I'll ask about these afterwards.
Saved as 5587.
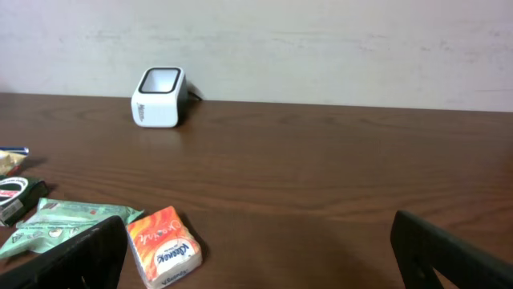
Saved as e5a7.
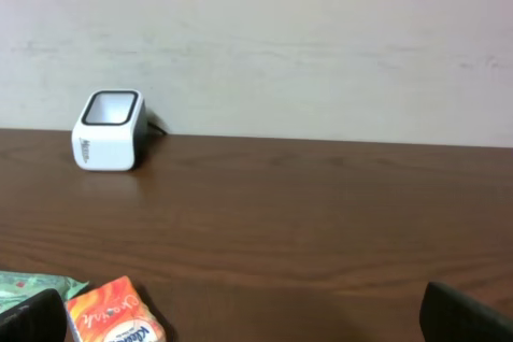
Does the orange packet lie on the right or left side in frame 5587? Left.
